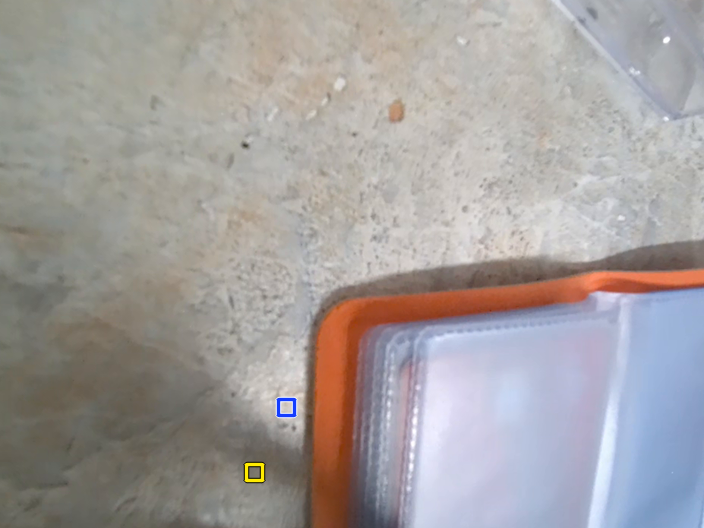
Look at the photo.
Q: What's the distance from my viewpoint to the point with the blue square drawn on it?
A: ~9.1 cm
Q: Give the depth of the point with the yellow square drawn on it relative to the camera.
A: ~8.9 cm
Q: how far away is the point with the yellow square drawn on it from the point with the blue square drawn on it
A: ~1.2 cm
